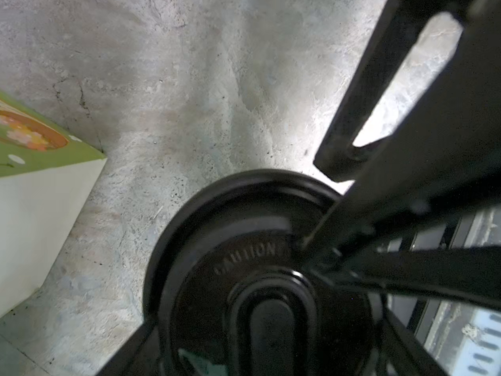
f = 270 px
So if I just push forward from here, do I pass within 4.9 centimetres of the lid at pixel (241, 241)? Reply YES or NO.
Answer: YES
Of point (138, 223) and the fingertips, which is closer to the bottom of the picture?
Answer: the fingertips
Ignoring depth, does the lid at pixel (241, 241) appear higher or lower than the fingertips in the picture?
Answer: higher
